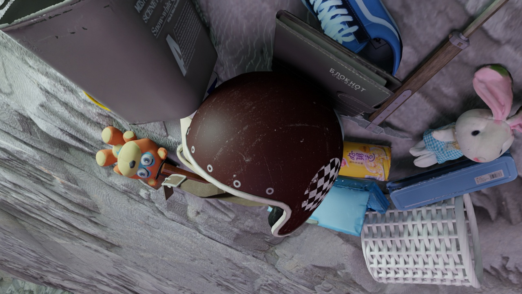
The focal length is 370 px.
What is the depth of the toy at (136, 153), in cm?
87.1
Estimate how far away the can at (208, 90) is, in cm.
64.9
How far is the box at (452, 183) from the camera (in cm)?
67.6
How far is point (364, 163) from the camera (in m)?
0.677
